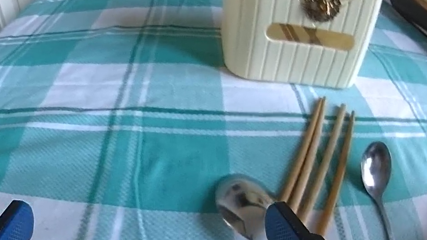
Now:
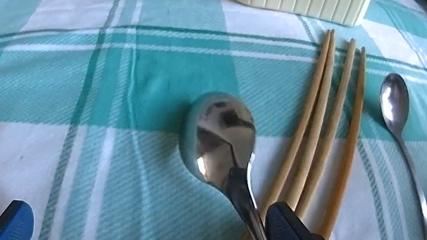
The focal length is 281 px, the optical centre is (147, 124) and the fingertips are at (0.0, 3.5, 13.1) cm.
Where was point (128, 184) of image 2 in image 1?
out of view
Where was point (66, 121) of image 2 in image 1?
[84, 199]
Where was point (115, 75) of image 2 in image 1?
[124, 158]
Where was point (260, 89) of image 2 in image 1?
[248, 168]
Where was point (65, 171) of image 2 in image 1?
out of view
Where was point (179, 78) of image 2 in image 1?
[179, 160]
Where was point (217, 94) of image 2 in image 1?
[211, 175]
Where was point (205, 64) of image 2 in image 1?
[202, 146]
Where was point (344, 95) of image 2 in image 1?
[327, 165]
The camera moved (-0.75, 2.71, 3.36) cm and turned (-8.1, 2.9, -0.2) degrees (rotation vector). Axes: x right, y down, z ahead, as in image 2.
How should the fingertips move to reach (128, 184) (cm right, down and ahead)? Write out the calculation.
Same point in image 1: out of view, so can't triangulate
Depth by eye ≈ 13.2 cm
Right of the camera = (x - centre x) × depth / focal length = (128 - 147) × 13.2 / 281 = -0.9 cm
Down from the camera = (y - centre y) × depth / focal length = (184 - 124) × 13.2 / 281 = 2.8 cm
Offset = (right, down, depth) - fingertips = (-0.9, 2.8, 13.2) - (0.0, 3.5, 13.1) = (-0.9, -0.7, 0.1) cm
Between the fingers? yes
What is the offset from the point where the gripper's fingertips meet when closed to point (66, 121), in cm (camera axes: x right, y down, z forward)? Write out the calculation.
Same point in image 1: (84, 199)
Lens distortion: too large to triangulate
Depth by eye ≈ 15.7 cm
Right of the camera ≈ -4.7 cm
Down from the camera ≈ -0.2 cm
Offset = (right, down, depth) - fingertips = (-4.7, -0.2, 15.7) - (0.0, 3.5, 13.1) = (-4.7, -3.7, 2.6) cm
Between the fingers? no
